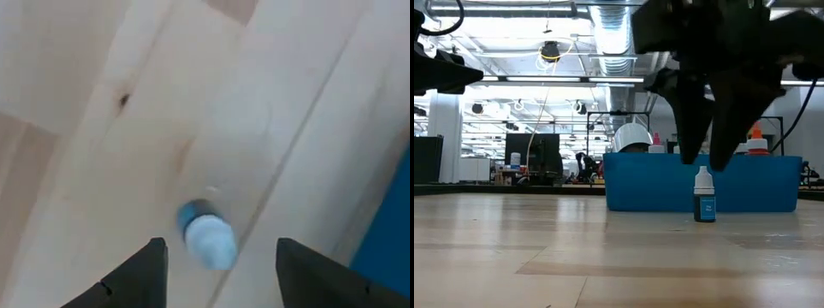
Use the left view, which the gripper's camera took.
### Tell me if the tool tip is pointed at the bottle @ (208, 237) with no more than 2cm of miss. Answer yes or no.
Yes.

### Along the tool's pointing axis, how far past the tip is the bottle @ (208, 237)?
About 2cm along the axis.

